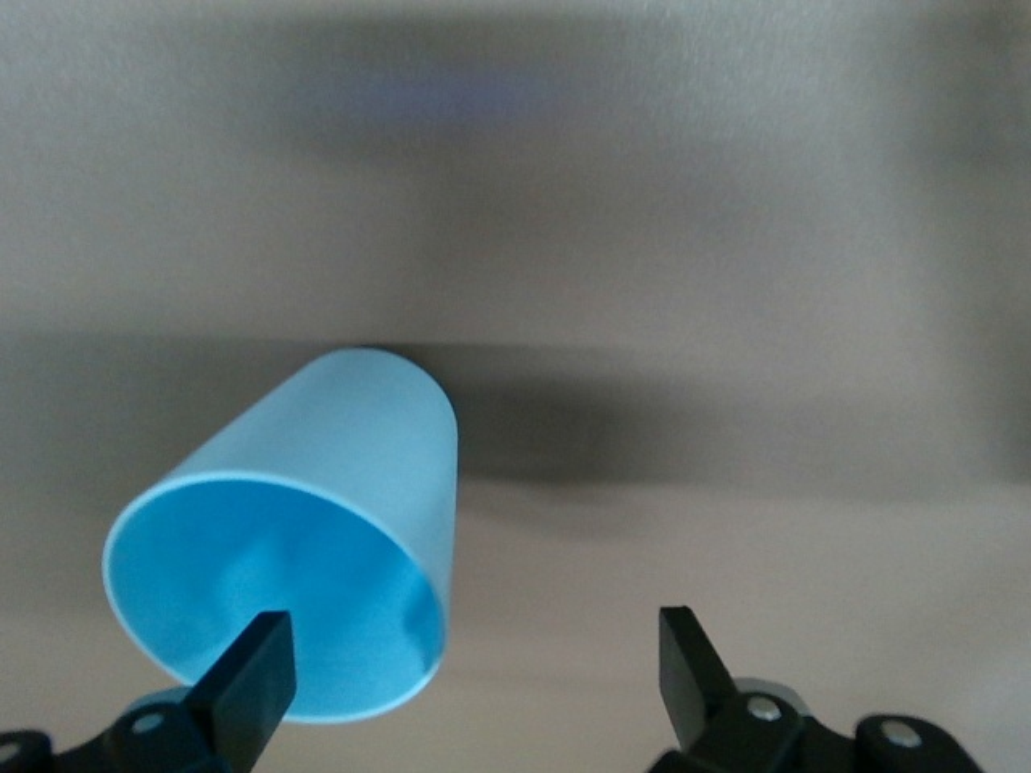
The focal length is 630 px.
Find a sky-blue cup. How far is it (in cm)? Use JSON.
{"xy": [313, 511], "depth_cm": 20.6}
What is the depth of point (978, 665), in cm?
24.5
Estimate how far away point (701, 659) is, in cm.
12.1
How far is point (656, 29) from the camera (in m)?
0.151
